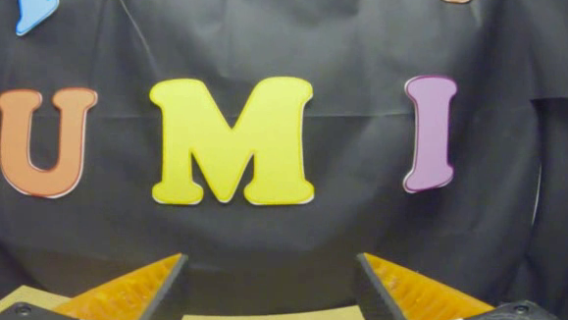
[INFO] depth to the spot at [299, 274] (centimetres): 67
[INFO] shallower of the spot at [499, 56] and the spot at [23, 167]: spot at [23, 167]
[INFO] the spot at [359, 47] distance from lens (centimetres): 66
[INFO] lens-to-spot at [102, 148] distance (centimetres): 62
[INFO] spatial distance the spot at [299, 274] to the spot at [359, 47] (centimetres): 59
[INFO] sensor-to-spot at [323, 150] distance (centimetres): 65
[INFO] the spot at [430, 241] depth from viewpoint (centimetres): 70
